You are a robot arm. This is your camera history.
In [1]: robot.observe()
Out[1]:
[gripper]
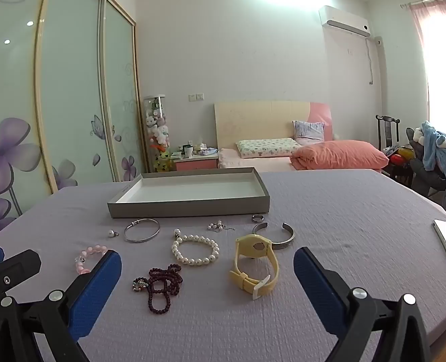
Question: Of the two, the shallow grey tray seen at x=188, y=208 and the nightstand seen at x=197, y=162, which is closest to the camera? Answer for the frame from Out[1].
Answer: The shallow grey tray.

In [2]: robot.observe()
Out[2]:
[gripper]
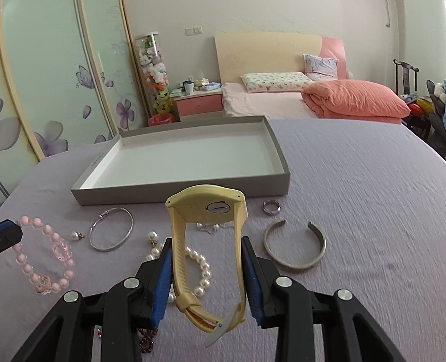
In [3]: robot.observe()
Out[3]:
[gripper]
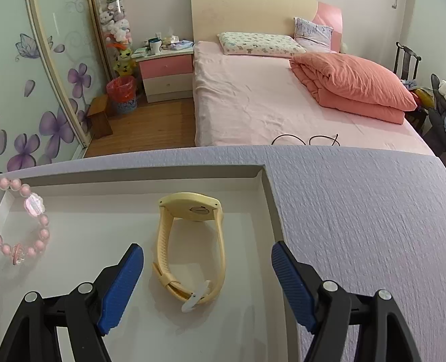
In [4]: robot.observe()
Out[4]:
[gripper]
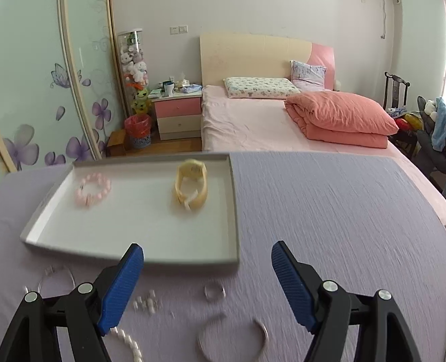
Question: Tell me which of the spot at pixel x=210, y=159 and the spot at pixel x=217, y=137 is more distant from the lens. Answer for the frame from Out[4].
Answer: The spot at pixel x=217, y=137.

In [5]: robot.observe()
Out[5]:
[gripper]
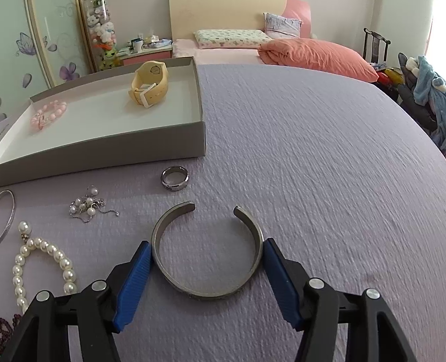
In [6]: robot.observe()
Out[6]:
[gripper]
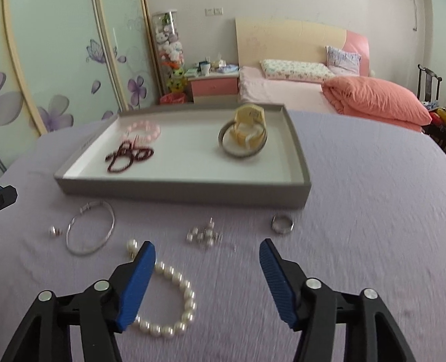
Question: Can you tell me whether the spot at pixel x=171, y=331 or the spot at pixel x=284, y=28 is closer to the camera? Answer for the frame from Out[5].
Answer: The spot at pixel x=171, y=331.

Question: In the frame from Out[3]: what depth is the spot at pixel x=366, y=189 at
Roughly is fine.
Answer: Around 0.2 metres.

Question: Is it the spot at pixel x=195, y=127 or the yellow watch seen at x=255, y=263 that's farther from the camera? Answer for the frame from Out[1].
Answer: The spot at pixel x=195, y=127.

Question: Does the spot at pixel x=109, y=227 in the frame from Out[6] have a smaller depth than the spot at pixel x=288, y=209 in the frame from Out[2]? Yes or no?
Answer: Yes.

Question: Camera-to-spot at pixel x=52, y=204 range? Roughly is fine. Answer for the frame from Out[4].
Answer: Around 0.3 metres.

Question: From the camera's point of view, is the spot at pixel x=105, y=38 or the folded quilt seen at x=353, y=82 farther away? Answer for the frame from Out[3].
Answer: The spot at pixel x=105, y=38.

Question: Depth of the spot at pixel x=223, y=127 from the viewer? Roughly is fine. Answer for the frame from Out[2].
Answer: Around 0.4 metres.

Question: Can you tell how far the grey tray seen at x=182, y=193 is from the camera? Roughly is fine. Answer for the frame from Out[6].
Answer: Around 0.2 metres.

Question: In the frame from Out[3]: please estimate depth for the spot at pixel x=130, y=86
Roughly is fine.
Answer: Around 1.5 metres.

